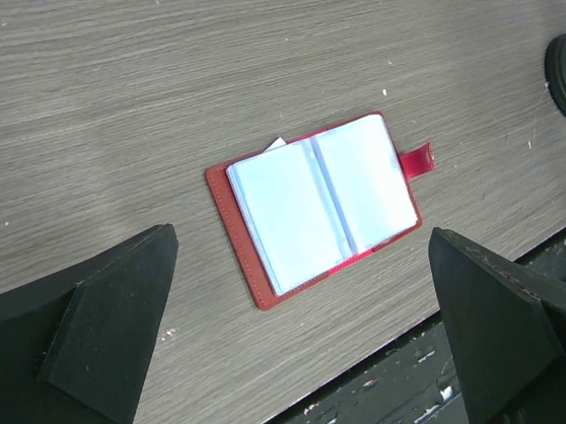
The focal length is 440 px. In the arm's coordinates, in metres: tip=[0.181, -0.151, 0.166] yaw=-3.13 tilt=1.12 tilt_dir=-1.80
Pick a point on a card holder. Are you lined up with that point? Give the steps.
Card holder: at (323, 203)
Where the gripper would land if lowered vertically: (196, 250)
Offset right in the picture ~ 0.089 m
Offset up in the picture ~ 0.036 m
Picture right, in the arm's axes = (cos(yaw), sin(yaw)) = (cos(-3.13), sin(-3.13)) = (-1.000, -0.012)
Picture up, in the arm's axes = (-sin(yaw), cos(yaw)) = (0.012, -1.000)
Move = offset right * picture right + offset up * picture up = 0.089 * (-1.000, -0.012) + 0.036 * (0.012, -1.000) = (-0.089, -0.037) m
Goal = tip + move = (0.181, -0.151) + (-0.089, -0.037) = (0.092, -0.188) m
Distance to move = sqrt((-0.089)**2 + (-0.037)**2) = 0.096 m
Lined up (within 0.02 m)? 0.096 >= 0.02, so no
